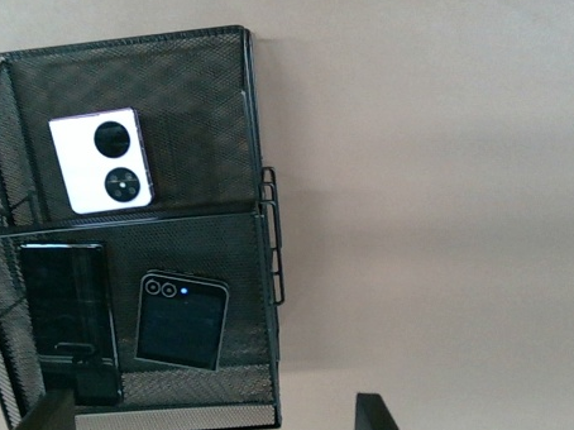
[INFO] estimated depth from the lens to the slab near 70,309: 40cm.
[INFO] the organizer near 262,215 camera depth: 37cm.
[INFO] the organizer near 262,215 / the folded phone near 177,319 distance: 12cm.
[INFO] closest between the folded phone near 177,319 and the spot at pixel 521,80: The folded phone near 177,319.
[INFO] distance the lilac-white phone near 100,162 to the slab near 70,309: 13cm.
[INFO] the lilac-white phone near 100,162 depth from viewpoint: 42cm.
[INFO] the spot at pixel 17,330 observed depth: 44cm.
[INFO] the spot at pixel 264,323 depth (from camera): 42cm.
